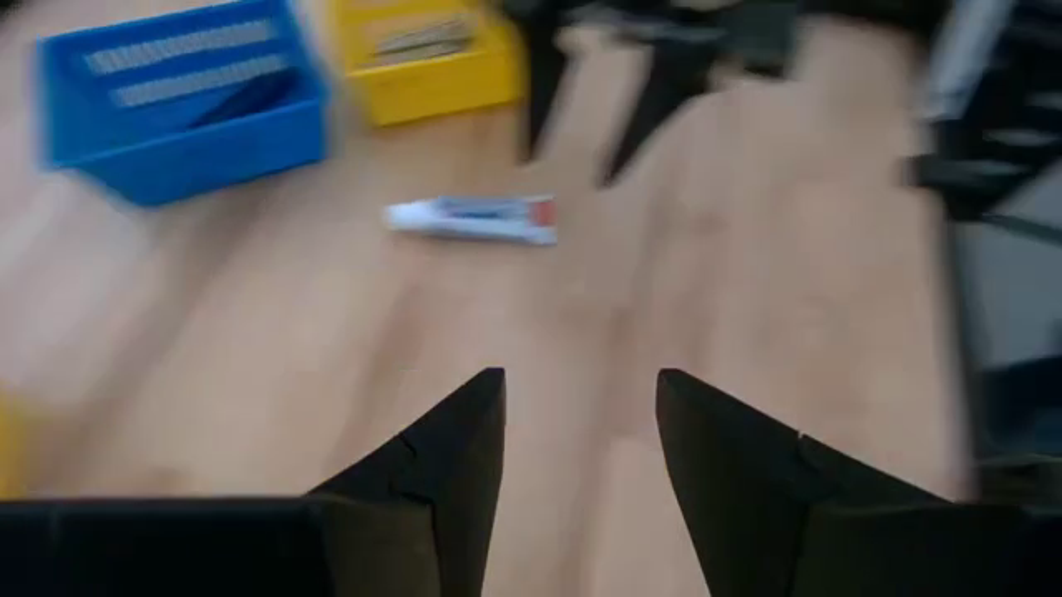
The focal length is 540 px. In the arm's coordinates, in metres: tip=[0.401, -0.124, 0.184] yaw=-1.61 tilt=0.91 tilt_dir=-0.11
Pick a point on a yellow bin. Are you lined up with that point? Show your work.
Yellow bin: pixel (407, 90)
Spot straight below the gripper: (522, 539)
Gap right in the image ≈ -0.085 m
Gap up in the image ≈ 0.269 m
Image right, in the arm's axes = (cos(yaw), sin(yaw)) = (cos(-1.61), sin(-1.61)) = (-0.039, -0.999)
Image up, in the arm's axes = (-sin(yaw), cos(yaw)) = (0.999, -0.039)
Move = gap right × image right + gap up × image up = -0.085 × (-0.039, -0.999) + 0.269 × (0.999, -0.039) = (0.272, 0.074) m
Target = tip + move = (0.401, -0.124) + (0.272, 0.074) = (0.673, -0.050) m
Length of the move = √(0.272² + 0.074²) = 0.282 m
Lined up (within 0.02 m)? 0.282 ≥ 0.02, so no
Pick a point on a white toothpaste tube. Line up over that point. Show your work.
White toothpaste tube: pixel (492, 218)
Spot straight below the gripper: (522, 539)
Gap right in the image ≈ -0.024 m
Gap up in the image ≈ 0.183 m
Image right, in the arm's axes = (cos(yaw), sin(yaw)) = (cos(-1.61), sin(-1.61)) = (-0.039, -0.999)
Image up, in the arm's axes = (-sin(yaw), cos(yaw)) = (0.999, -0.039)
Move = gap right × image right + gap up × image up = -0.024 × (-0.039, -0.999) + 0.183 × (0.999, -0.039) = (0.184, 0.017) m
Target = tip + move = (0.401, -0.124) + (0.184, 0.017) = (0.585, -0.107) m
Length of the move = √(0.184² + 0.017²) = 0.185 m
Lined up to begin with (within 0.02 m)? 0.185 ≥ 0.02, so no
